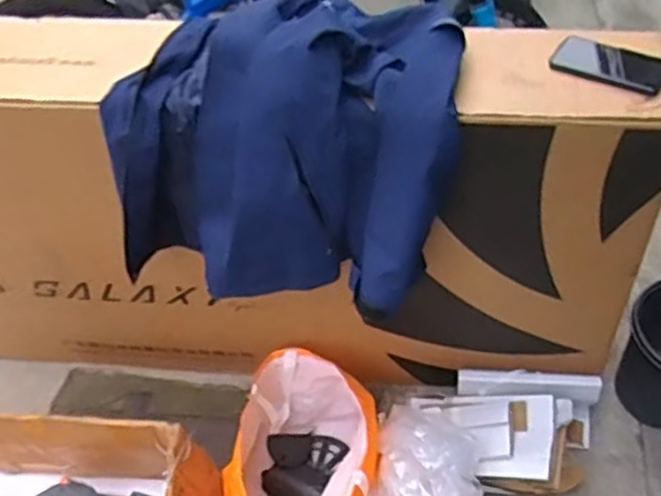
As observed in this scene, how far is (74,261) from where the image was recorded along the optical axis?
1343mm

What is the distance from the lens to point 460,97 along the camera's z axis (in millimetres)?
993

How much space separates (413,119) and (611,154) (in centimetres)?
28.6

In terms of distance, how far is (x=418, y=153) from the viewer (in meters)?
0.922

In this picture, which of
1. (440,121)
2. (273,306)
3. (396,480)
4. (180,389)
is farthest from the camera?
(180,389)

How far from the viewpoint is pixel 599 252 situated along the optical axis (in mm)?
1089

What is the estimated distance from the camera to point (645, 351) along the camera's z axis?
48.59 inches

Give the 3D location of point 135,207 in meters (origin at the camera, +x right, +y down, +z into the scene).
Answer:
(-0.277, -0.055, 1.077)

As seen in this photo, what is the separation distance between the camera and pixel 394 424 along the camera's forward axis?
1.225 meters

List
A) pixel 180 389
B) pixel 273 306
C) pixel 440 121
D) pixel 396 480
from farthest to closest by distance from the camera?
pixel 180 389, pixel 273 306, pixel 396 480, pixel 440 121

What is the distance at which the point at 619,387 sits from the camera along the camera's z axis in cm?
137.7

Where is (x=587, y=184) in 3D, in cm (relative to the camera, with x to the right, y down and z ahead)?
(37.8, -9.3, 99.9)

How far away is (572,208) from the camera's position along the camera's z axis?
1034mm

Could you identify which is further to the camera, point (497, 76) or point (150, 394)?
point (150, 394)

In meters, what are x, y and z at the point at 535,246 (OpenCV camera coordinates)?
(0.334, -0.002, 1.108)

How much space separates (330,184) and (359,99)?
12.2 centimetres

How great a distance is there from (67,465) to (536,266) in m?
0.932

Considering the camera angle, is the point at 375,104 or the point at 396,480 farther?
the point at 396,480

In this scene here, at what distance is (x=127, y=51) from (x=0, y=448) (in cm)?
77.2

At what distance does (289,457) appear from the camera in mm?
1434

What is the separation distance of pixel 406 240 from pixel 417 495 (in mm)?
471

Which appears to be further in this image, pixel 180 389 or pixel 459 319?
pixel 180 389

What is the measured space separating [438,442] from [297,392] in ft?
1.218
